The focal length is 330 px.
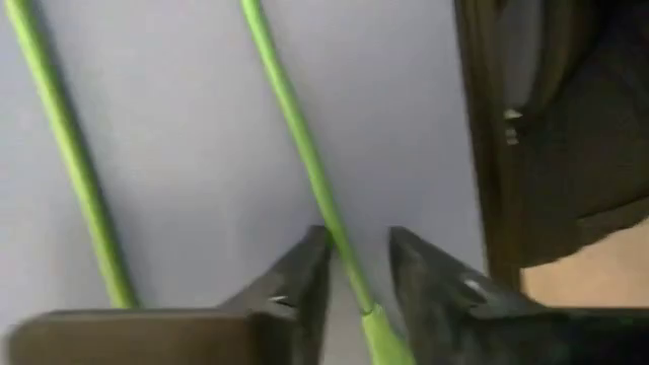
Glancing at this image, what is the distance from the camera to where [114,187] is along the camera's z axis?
0.08 meters

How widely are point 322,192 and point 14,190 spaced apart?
0.228 ft

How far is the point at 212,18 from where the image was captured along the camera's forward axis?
74 millimetres

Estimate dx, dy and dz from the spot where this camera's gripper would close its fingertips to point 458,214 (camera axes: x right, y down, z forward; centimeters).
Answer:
(2.9, -1.0, -1.1)

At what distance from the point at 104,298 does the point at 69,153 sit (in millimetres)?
37

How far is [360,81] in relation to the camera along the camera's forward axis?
0.277ft

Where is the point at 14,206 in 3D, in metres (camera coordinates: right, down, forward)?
(-0.070, 0.005, 0.072)

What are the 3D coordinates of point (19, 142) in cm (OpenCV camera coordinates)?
(-6.7, -0.9, 7.1)

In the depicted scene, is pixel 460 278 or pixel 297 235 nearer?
pixel 460 278

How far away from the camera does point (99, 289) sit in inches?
3.17

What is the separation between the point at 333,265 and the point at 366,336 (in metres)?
0.03

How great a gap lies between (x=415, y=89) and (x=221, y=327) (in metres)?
0.08

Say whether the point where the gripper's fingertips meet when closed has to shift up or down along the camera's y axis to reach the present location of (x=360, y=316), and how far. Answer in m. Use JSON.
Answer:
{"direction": "down", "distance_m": 0.019}

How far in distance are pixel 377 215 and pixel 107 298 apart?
73 mm

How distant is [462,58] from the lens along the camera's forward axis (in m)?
0.09

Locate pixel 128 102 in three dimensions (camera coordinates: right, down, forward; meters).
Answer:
(-0.045, -0.019, 0.074)

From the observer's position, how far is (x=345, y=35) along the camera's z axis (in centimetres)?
8.1

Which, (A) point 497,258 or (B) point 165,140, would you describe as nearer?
(B) point 165,140

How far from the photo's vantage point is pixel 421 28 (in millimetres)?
87

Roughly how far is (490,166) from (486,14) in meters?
0.04

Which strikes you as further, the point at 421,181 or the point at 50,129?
the point at 421,181

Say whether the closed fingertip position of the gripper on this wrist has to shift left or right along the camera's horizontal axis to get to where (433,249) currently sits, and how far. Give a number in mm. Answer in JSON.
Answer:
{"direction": "right", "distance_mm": 18}

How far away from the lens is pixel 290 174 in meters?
0.09

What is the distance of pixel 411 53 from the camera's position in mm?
87

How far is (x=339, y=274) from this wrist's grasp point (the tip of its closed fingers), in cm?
2.0
